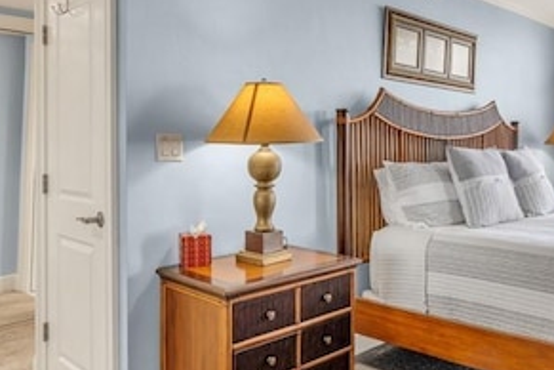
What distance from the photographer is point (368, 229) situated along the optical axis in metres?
3.17

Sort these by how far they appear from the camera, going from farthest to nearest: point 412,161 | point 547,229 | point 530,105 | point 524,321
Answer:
1. point 530,105
2. point 412,161
3. point 547,229
4. point 524,321

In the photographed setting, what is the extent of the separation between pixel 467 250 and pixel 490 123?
1.88 m

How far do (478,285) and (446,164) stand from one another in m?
1.03

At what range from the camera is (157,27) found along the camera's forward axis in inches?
95.7

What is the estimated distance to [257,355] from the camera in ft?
7.04

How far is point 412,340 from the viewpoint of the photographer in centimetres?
271

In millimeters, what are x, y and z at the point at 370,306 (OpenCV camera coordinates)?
(521, 652, 2930)

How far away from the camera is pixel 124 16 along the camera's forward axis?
238 cm

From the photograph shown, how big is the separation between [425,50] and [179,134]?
1.84 metres

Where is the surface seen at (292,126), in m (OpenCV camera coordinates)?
(0.08, -0.24, 2.26)

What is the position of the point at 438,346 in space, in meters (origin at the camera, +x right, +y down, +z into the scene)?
(0.80, 0.79, 2.59)

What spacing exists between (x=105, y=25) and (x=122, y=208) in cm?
77

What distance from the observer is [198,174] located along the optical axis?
2592mm

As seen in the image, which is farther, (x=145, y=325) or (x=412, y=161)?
(x=412, y=161)

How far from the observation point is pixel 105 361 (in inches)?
99.6

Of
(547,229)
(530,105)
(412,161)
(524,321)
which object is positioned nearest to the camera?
(524,321)

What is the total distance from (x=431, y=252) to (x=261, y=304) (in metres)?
0.98

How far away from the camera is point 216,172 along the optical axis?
8.64 ft

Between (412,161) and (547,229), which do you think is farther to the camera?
(412,161)

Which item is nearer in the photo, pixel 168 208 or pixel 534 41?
pixel 168 208

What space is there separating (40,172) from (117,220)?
0.82 m

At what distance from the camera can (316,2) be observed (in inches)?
115
